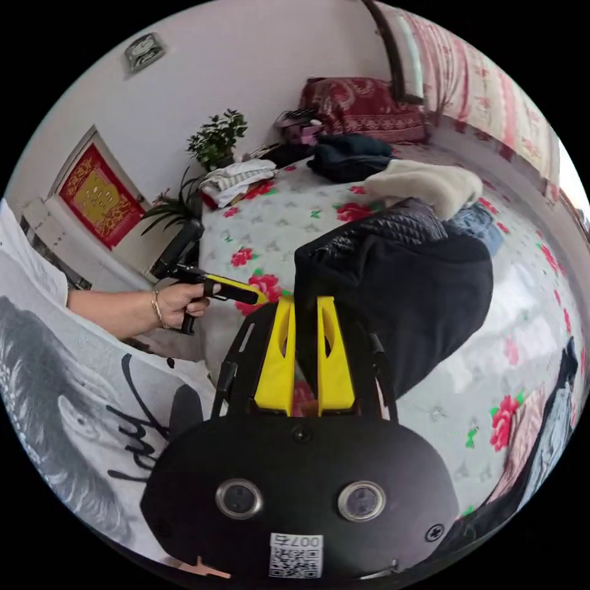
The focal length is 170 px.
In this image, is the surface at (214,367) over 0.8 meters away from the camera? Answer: no
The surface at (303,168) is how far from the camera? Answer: approximately 80.1 centimeters
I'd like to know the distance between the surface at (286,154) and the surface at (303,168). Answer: approximately 19.7 centimeters
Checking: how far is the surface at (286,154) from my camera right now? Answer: approximately 84.4 centimeters
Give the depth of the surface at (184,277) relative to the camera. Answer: approximately 24.3 centimeters
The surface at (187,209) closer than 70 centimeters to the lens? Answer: no
